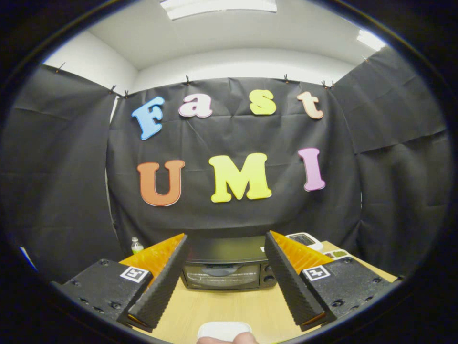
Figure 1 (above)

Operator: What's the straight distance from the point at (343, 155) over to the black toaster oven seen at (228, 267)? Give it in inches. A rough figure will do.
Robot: 44 inches.
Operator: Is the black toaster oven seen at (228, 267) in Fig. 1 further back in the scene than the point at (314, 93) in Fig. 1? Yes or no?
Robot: No.
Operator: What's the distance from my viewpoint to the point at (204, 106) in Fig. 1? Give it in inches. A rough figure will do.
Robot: 39 inches.
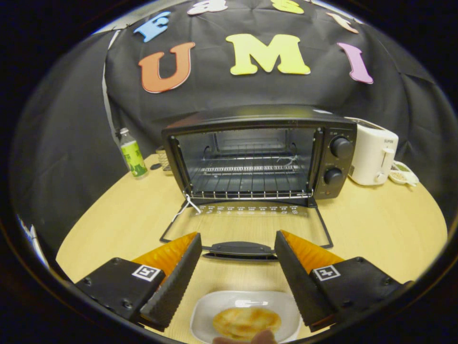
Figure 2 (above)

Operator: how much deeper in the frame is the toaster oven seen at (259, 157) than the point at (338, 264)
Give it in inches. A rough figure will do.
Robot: 14 inches.
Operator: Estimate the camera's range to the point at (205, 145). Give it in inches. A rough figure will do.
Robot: 16 inches.
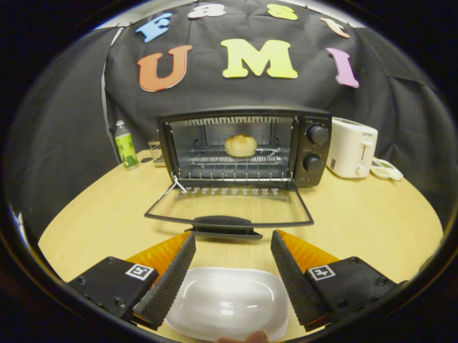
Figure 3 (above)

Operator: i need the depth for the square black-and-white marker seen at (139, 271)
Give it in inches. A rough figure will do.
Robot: 2 inches.
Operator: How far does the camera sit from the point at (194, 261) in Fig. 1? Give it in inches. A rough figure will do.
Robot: 16 inches.
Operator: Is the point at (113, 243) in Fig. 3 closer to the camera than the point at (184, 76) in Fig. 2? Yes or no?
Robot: Yes.
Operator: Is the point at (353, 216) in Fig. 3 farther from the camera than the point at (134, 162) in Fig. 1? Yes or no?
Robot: No.
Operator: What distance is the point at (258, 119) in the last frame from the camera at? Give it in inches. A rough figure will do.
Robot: 10 inches.
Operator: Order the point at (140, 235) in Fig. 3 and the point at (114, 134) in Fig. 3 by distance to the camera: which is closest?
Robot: The point at (140, 235) in Fig. 3.
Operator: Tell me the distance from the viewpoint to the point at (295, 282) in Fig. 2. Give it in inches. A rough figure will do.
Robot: 3 inches.
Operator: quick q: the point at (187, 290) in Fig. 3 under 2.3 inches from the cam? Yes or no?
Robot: No.
